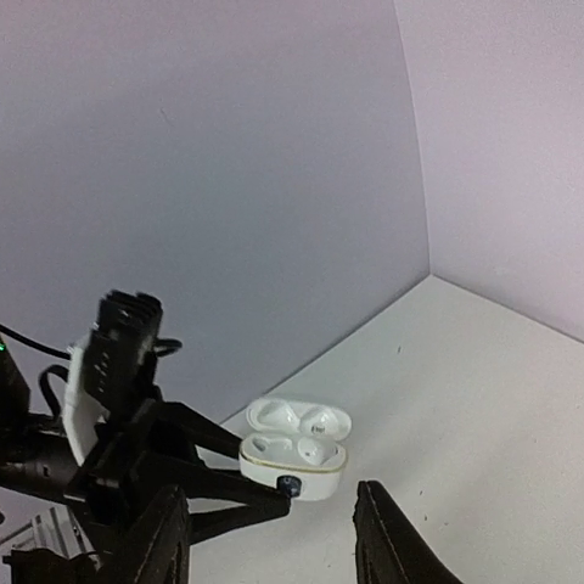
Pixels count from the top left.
* **the lid at <268, 414> along-axis distance ahead of gripper:** 10.3 centimetres
* **the lid at <268, 414> lateral displacement from the gripper axis:** 0.2 centimetres to the left
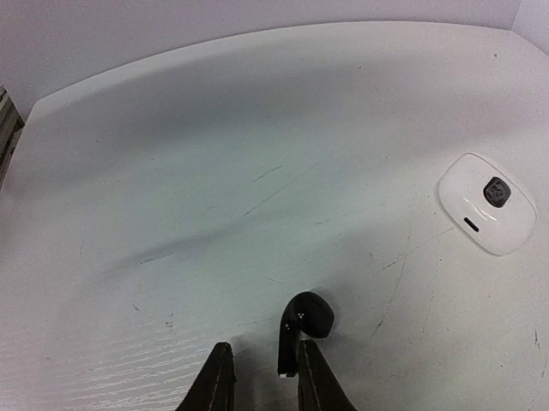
* **the black earbud at <307, 314> along-axis distance ahead of gripper:** 1.0 centimetres
* **the black earbud at <307, 314> lateral displacement from the gripper axis:** 1.4 centimetres to the right
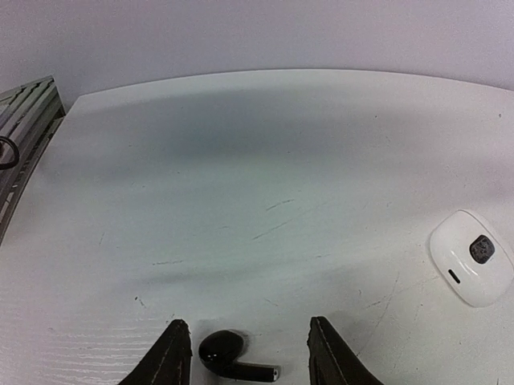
* **the white charging case at <471, 257> along-axis distance ahead of gripper:** 1.4 centimetres
* **the white charging case at <471, 257> lateral displacement from the gripper axis:** 10.6 centimetres to the right
